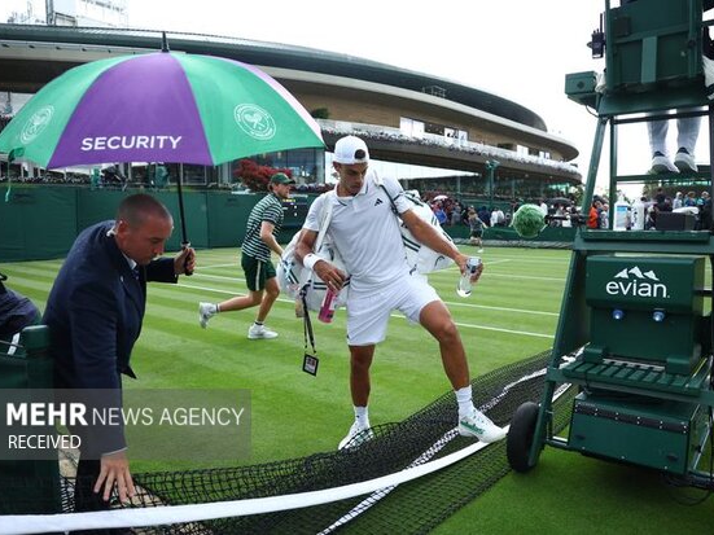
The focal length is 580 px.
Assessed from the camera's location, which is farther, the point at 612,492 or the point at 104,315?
the point at 612,492

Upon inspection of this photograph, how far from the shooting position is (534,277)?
14.6 m

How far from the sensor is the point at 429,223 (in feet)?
14.3

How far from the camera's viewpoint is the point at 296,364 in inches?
260

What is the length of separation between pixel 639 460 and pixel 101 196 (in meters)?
21.8

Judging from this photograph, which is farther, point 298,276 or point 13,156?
point 298,276

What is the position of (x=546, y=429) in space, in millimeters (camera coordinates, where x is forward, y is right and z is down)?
(3748, 1233, 1055)

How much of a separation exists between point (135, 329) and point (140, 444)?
2023 mm

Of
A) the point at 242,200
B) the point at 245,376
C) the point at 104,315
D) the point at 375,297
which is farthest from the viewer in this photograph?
the point at 242,200

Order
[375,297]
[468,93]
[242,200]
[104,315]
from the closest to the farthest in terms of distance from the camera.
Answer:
[104,315] < [375,297] < [242,200] < [468,93]

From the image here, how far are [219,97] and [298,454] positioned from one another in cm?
258

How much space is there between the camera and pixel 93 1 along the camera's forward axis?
7595 centimetres

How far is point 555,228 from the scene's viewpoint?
25.3 metres

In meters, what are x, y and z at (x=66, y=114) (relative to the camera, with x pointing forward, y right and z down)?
(2.87, -1.43, -0.75)

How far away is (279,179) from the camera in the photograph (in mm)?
7398

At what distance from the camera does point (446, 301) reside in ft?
36.7

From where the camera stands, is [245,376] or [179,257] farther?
[245,376]

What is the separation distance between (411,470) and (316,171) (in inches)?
1959

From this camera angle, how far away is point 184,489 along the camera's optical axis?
3.24 meters

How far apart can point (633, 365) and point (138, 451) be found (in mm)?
3514

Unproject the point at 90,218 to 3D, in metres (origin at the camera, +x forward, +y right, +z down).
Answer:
(21.27, -9.75, -1.80)

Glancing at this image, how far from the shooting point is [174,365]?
6657mm

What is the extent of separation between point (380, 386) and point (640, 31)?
12.4ft
